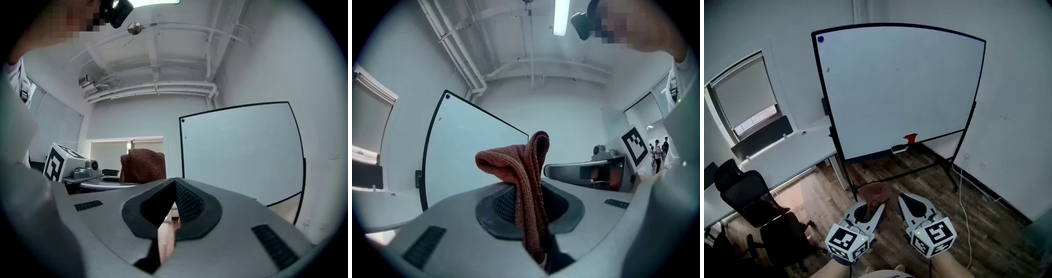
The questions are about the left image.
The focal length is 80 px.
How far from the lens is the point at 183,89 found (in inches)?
66.28

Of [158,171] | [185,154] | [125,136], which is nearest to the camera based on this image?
[158,171]

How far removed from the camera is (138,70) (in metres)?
1.756

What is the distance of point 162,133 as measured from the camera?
1.753 m

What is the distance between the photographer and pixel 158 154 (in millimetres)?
134

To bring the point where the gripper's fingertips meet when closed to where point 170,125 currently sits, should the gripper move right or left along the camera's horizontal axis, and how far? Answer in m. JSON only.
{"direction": "left", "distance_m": 0.099}

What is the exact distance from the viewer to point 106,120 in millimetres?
1767

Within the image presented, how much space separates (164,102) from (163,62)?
3.588ft

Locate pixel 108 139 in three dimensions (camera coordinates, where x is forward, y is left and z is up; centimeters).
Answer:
(168.2, 164.9, -3.9)

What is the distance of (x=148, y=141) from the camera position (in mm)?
1778

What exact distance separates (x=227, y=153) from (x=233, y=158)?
62 millimetres

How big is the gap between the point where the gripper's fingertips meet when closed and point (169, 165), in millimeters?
1605

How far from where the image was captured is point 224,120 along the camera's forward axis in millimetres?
629

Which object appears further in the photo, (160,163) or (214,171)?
(214,171)

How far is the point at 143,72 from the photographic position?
6.088 ft

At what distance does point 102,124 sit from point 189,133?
233.3 centimetres

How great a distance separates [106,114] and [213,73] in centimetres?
304.3

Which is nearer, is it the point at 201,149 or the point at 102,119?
the point at 201,149

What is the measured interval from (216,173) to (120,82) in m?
2.494

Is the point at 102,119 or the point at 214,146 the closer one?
the point at 214,146

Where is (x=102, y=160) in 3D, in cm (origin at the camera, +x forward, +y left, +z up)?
(164.8, 185.2, -56.8)

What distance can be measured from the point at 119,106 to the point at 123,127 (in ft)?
2.159

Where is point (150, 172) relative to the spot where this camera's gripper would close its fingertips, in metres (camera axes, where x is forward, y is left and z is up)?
(0.007, 0.030, 0.002)

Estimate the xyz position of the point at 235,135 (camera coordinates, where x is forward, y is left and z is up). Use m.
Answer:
(0.575, -0.487, 0.022)

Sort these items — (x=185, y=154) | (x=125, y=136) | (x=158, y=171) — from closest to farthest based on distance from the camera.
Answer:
(x=158, y=171), (x=185, y=154), (x=125, y=136)

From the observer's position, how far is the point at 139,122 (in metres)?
1.790

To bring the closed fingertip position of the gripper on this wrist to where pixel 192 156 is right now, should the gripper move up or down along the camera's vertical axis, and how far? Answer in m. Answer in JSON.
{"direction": "down", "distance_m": 0.106}
